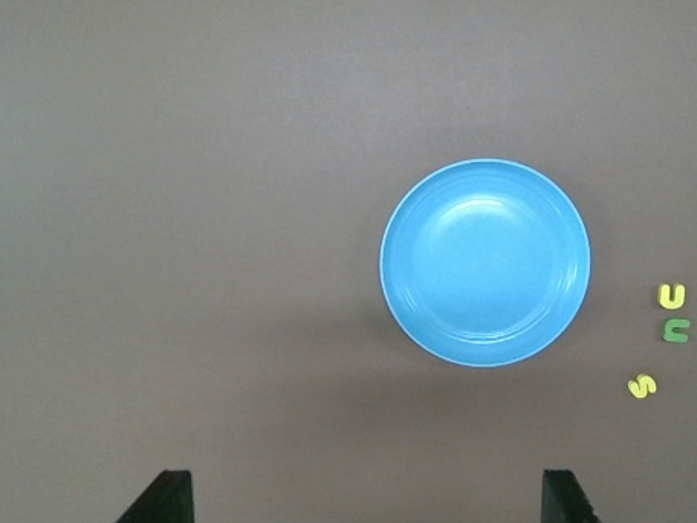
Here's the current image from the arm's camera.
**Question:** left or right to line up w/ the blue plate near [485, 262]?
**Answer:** Right, I think.

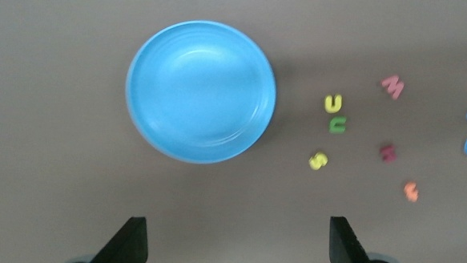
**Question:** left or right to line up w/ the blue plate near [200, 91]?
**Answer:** Left, I think.

